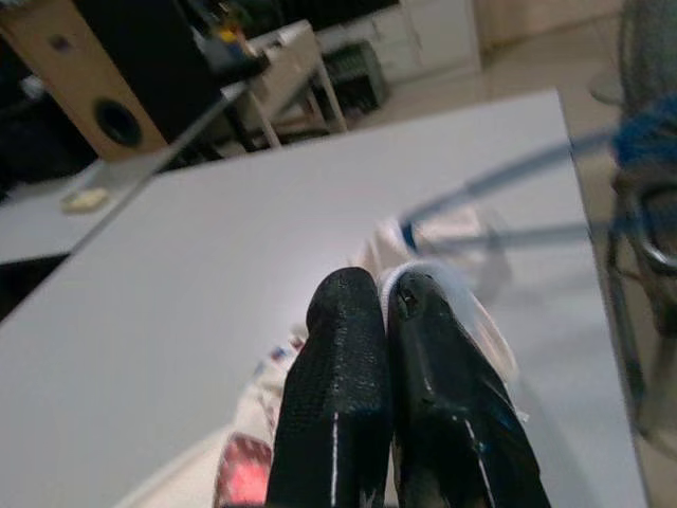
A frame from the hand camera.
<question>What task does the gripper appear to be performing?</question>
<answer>The gripper appears to be grasping or handling a white fabric item on the table.</answer>
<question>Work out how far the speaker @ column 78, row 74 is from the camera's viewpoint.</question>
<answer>88.1 cm</answer>
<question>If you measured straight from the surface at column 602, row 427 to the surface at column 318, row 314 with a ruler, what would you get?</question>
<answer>22.9 cm</answer>
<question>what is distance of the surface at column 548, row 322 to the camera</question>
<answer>28.9 cm</answer>
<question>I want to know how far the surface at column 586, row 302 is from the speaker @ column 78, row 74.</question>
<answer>100.3 cm</answer>
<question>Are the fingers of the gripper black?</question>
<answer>Yes, they are black.</answer>
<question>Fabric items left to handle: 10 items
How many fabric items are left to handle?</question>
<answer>10 items.</answer>
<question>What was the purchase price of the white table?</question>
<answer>The price of the table cannot be determined from the photo.</answer>
